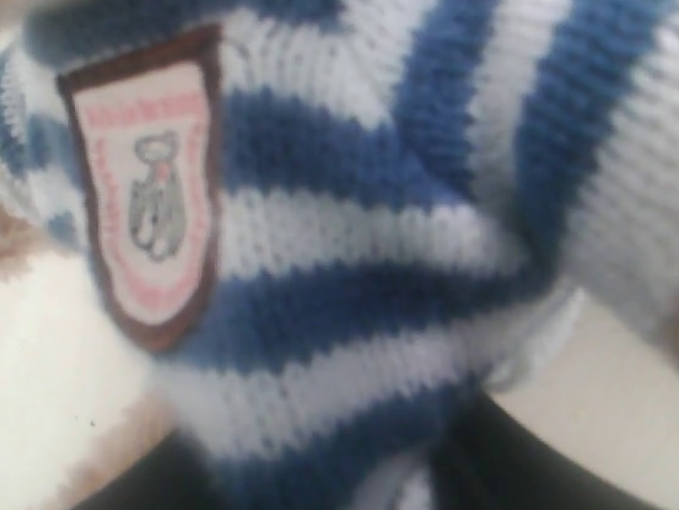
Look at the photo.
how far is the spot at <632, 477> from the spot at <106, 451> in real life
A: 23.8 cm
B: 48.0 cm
A
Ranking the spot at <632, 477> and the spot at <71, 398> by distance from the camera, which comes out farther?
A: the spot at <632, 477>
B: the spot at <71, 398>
B
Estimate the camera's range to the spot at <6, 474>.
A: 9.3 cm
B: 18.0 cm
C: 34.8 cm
C
